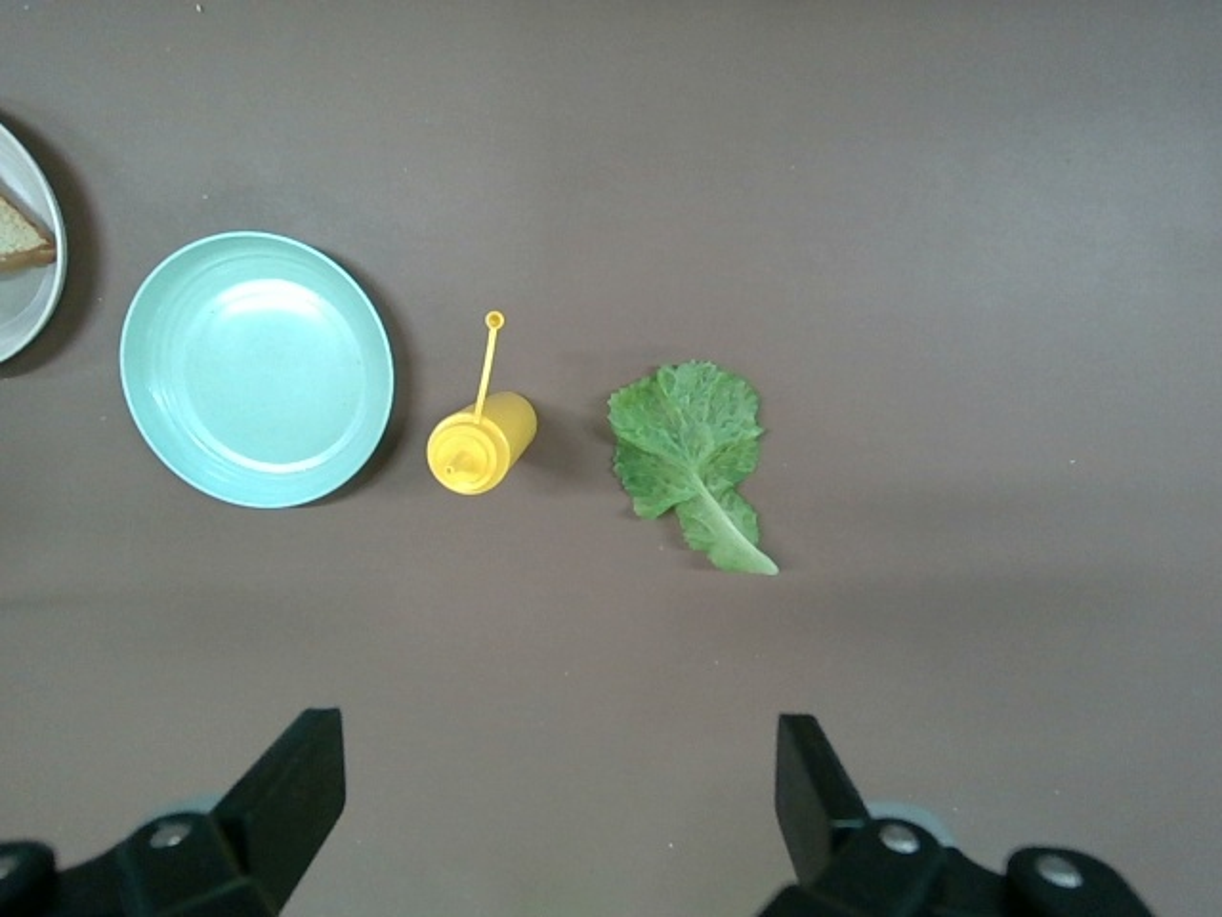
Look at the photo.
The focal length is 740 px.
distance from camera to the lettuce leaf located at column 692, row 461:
54.1 cm
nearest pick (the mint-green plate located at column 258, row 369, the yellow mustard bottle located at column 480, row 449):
the yellow mustard bottle
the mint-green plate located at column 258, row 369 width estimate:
20.0 cm
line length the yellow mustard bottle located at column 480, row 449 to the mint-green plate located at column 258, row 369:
24.5 cm
